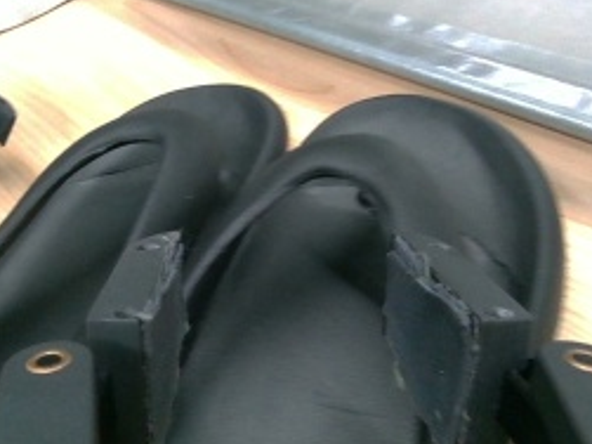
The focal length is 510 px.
The spot at pixel column 149, row 426 sits 7.0 cm from the camera.
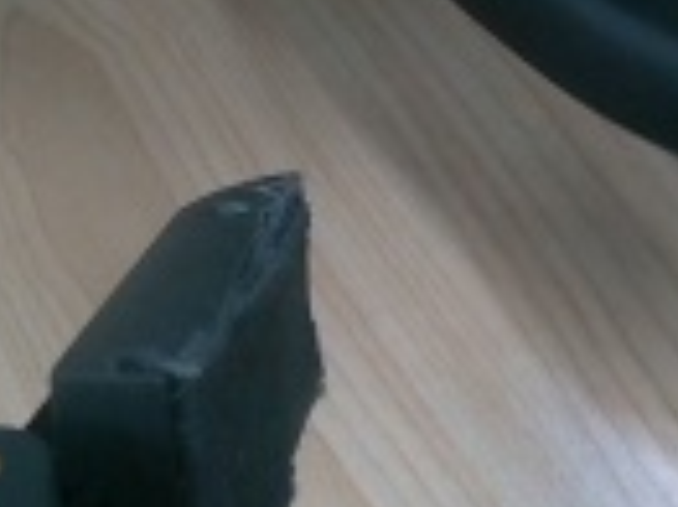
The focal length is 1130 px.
The spot at pixel column 282, row 240 sits 9.0 cm from the camera.
